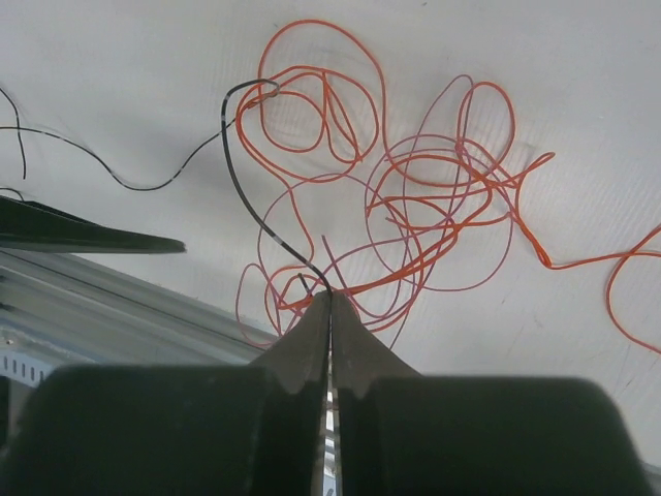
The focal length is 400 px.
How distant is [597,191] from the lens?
0.907 ft

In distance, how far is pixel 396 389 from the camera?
0.107 ft

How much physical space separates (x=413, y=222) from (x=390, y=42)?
0.125 meters

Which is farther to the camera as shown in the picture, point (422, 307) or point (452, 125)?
point (422, 307)

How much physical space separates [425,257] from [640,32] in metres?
0.194

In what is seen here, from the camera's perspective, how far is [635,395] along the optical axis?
1.021 ft

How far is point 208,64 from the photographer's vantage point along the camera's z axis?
298 mm

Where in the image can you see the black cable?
(243, 197)

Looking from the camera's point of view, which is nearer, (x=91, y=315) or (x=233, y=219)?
(x=233, y=219)

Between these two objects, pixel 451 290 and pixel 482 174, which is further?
pixel 451 290

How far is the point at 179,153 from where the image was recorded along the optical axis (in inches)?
12.56

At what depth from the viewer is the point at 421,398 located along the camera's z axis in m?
0.032

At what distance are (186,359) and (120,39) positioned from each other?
27.0cm

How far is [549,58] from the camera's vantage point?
262 mm

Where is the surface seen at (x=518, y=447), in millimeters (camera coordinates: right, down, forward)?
(14, 15, 30)

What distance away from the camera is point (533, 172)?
0.279 meters

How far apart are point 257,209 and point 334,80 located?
112 mm

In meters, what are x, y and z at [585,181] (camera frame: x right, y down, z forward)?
(0.171, -0.045, 0.276)
